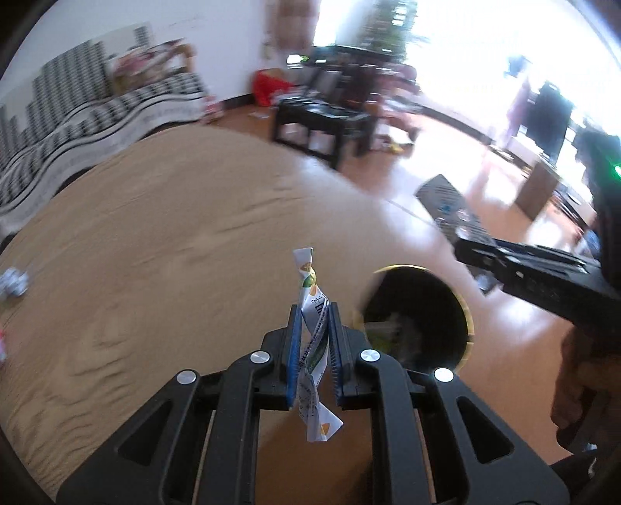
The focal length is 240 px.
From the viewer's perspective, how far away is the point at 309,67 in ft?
6.155

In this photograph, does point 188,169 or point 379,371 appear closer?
point 379,371

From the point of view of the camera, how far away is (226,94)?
1611 mm

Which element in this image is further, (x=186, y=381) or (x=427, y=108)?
(x=427, y=108)

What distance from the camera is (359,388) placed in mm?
65

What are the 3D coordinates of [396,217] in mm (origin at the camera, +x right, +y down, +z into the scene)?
(358, -147, 963)

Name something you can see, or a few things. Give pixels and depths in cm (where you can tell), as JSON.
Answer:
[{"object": "light wooden table", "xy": [162, 249], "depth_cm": 20.3}, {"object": "crumpled white wrapper", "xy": [313, 306], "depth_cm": 12.0}, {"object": "black-and-white patterned sofa", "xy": [78, 117]}]

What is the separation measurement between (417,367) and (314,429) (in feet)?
1.703

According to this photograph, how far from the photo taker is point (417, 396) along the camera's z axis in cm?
6.3

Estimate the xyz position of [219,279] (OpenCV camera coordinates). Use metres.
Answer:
(-0.077, 0.023, 0.189)

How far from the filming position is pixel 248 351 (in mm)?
154

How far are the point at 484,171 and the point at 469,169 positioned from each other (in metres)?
0.249

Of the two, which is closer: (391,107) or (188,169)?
(188,169)

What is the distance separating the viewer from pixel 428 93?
2.315m

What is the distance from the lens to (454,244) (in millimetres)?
167

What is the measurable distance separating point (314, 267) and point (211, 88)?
198.7 centimetres

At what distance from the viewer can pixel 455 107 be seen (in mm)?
2219

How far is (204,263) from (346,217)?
5.97 inches
